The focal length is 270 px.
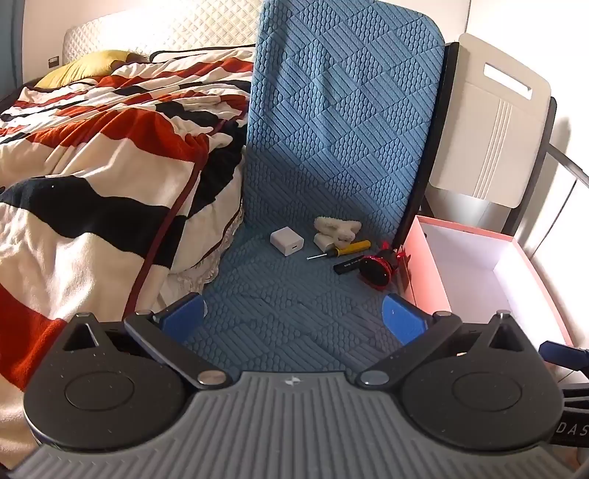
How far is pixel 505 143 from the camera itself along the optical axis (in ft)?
1.517

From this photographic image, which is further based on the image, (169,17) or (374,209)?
(169,17)

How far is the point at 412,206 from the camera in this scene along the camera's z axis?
0.547 metres

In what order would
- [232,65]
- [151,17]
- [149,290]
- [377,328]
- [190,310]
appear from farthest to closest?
[151,17]
[232,65]
[377,328]
[149,290]
[190,310]

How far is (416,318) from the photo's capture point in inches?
4.14

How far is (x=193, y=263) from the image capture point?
376mm

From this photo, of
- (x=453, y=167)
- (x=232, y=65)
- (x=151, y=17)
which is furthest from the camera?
(x=151, y=17)

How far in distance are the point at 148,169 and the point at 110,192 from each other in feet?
0.261

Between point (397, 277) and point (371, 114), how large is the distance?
0.335 metres

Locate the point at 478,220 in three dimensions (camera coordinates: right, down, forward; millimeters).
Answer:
(729, -44, 940)

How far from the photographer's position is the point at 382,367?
0.212ft

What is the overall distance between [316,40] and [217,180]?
12.66 inches

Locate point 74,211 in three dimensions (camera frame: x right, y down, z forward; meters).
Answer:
(-0.277, -0.025, 0.268)

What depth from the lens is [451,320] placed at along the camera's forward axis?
0.085 m

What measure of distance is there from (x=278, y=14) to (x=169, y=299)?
519 millimetres

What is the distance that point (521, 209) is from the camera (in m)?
0.528

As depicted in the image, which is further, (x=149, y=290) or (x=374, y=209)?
(x=374, y=209)

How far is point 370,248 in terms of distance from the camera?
0.613 meters

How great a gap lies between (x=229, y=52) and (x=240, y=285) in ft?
3.409

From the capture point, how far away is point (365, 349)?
40.9 centimetres

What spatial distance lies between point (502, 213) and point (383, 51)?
1.899ft

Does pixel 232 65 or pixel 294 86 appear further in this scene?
pixel 232 65

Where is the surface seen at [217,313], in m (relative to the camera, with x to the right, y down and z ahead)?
(-0.127, 0.133, 0.425)
